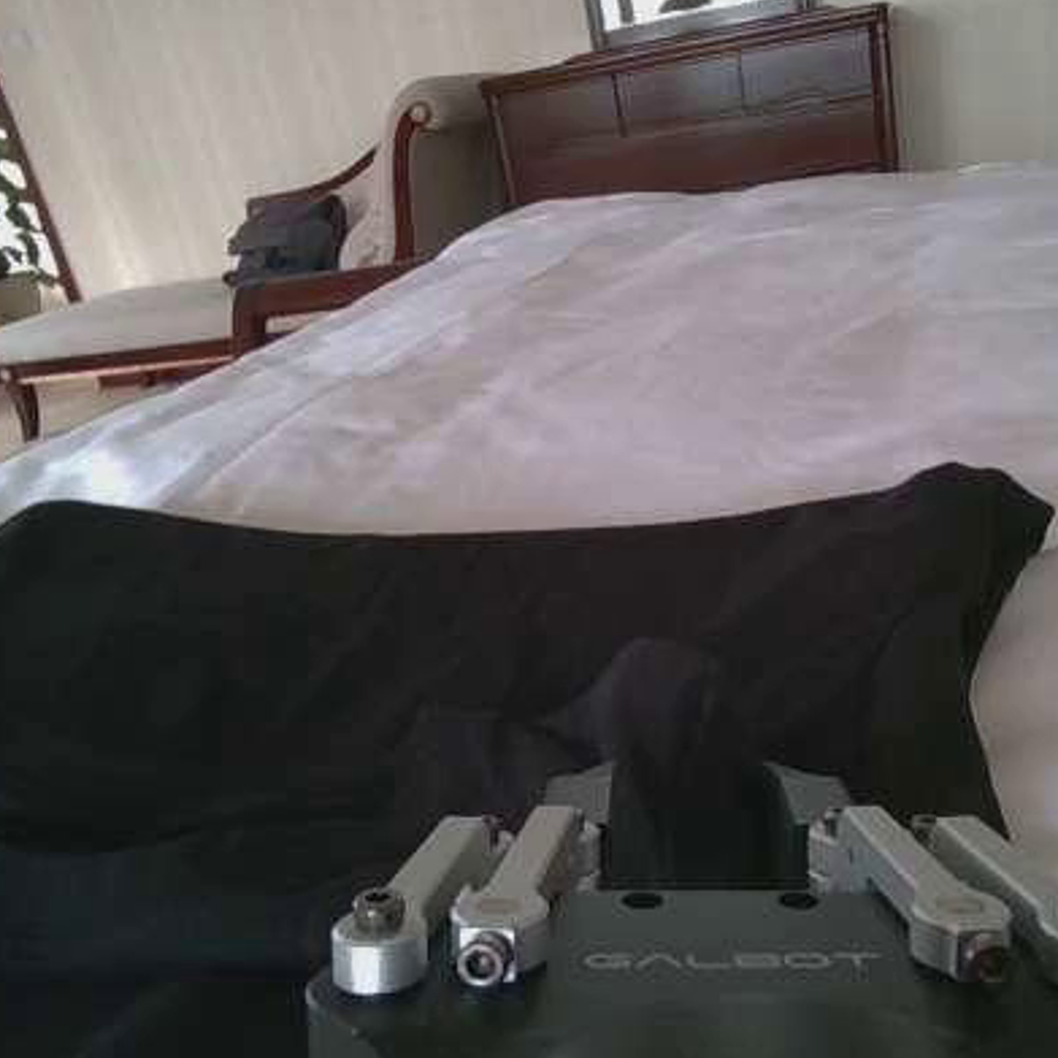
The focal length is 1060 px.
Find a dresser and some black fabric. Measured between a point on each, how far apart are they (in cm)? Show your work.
Dresser: pixel (748, 104), depth ≈ 291.3 cm
Black fabric: pixel (285, 239), depth ≈ 335.8 cm
Offset in the image plane ≈ 145.1 cm
Depth offset = 335.8 - 291.3 = 44.5 cm
Total distance = √(offset in the image plane² + depth offset²) = √(145.1² + 44.5²) = 151.8 cm
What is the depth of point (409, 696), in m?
0.372
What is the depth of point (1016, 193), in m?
1.072
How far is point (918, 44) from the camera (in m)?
3.175
